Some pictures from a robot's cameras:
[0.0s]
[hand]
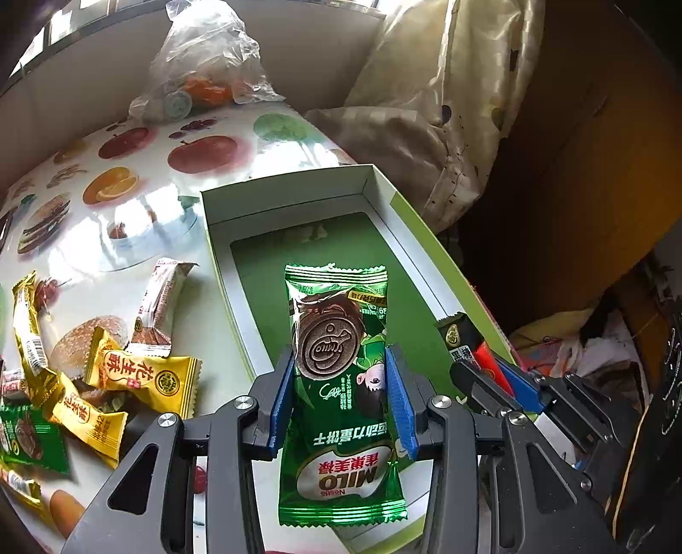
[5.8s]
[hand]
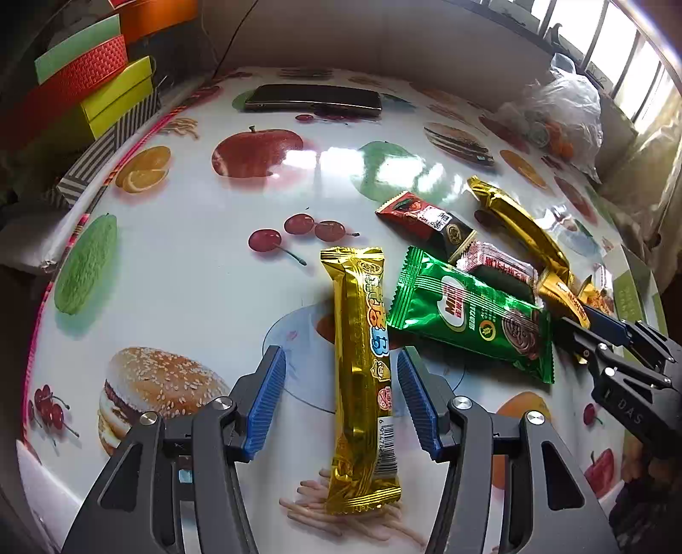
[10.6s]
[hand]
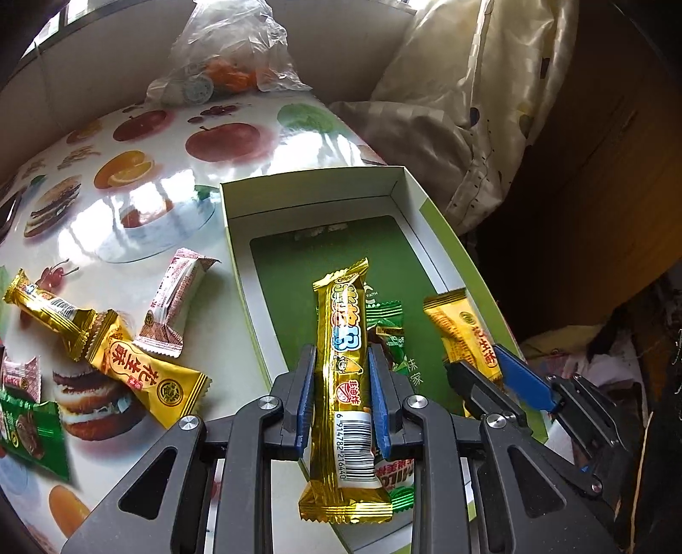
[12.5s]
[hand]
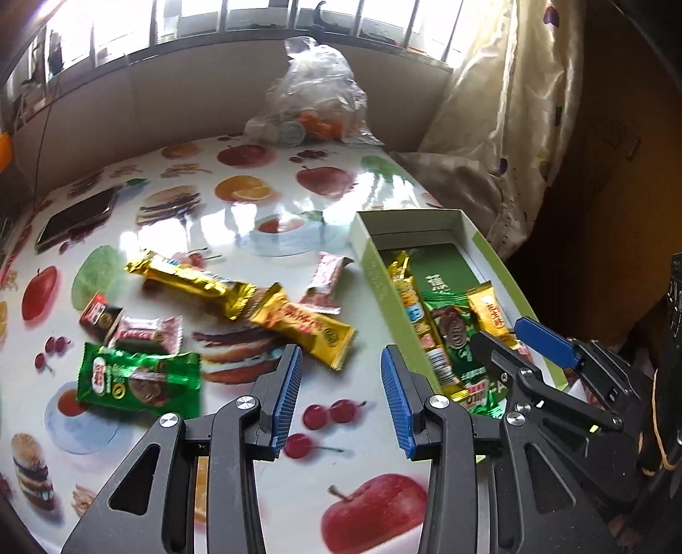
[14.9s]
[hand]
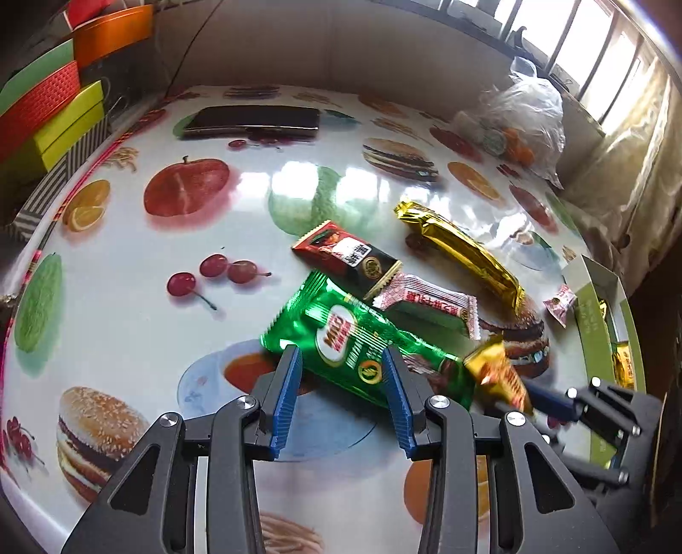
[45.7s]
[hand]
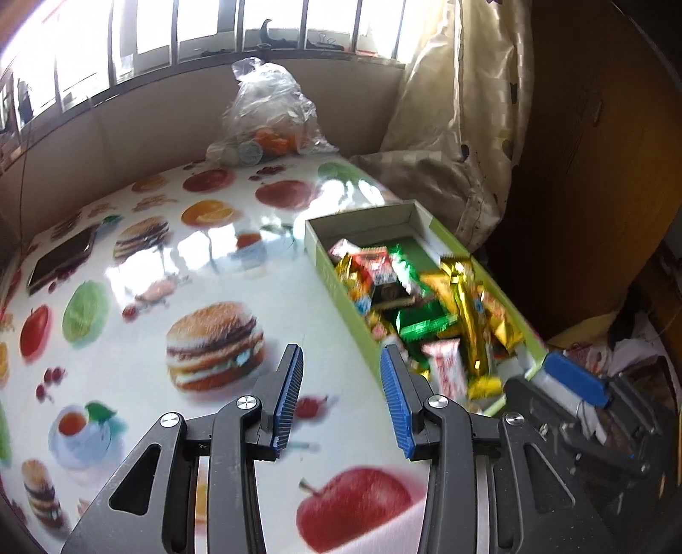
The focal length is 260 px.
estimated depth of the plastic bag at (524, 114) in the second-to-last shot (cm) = 28.1
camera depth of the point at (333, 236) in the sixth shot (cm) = 29.4
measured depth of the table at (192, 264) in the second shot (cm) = 14.3
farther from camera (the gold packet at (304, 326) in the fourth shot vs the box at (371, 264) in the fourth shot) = box
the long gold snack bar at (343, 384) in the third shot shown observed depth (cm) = 10.0
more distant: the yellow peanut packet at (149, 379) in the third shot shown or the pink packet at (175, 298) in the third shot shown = pink packet
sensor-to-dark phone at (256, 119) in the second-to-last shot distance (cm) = 24.8
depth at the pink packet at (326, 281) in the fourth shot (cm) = 21.7
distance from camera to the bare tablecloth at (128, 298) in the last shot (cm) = 21.9
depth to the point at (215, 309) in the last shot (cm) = 22.7
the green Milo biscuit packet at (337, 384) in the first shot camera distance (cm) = 10.2
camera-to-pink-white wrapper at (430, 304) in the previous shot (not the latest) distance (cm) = 15.3
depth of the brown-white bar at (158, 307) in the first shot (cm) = 12.7
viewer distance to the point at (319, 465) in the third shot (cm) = 8.4
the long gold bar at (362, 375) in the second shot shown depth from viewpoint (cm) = 10.4
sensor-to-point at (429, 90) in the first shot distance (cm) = 43.7
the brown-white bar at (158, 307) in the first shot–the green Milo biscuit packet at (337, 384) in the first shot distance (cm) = 11.2
